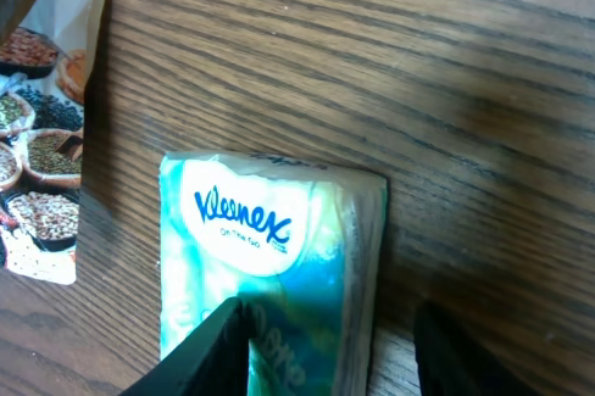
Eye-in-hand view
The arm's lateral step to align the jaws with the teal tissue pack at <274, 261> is 0.6 in to the left.
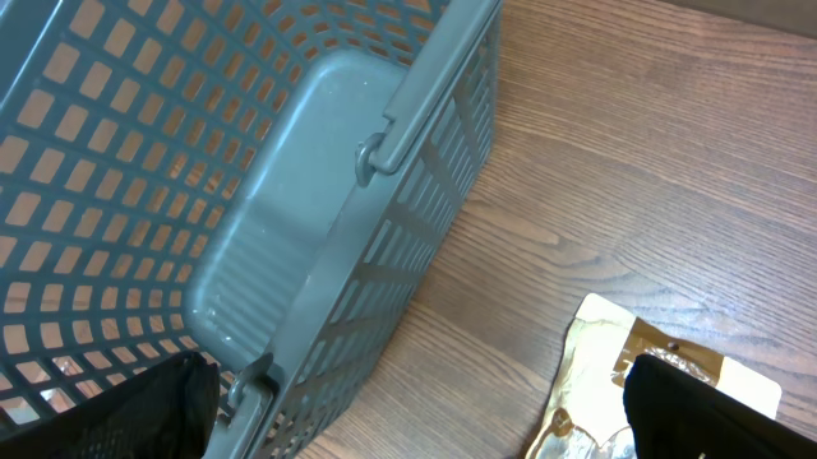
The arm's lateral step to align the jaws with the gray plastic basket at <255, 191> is 7.0 in to the left.
